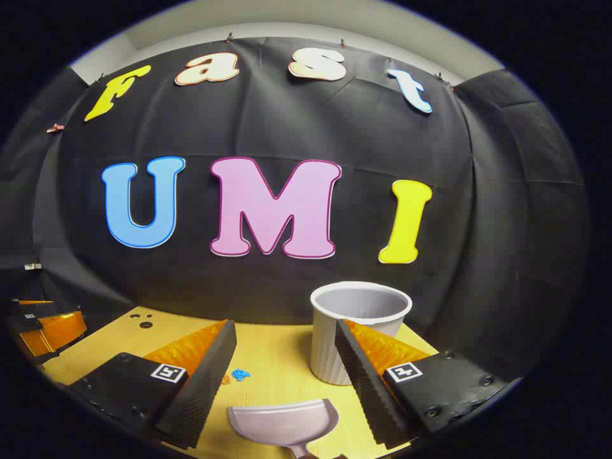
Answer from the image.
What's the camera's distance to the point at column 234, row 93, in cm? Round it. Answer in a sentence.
From the viewpoint of this photo, the point at column 234, row 93 is 45 cm away.
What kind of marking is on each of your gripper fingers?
A black and white square tag
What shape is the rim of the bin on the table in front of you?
The rim of the bin is round.
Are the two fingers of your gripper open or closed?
Your gripper fingers are open, with a gap between them.
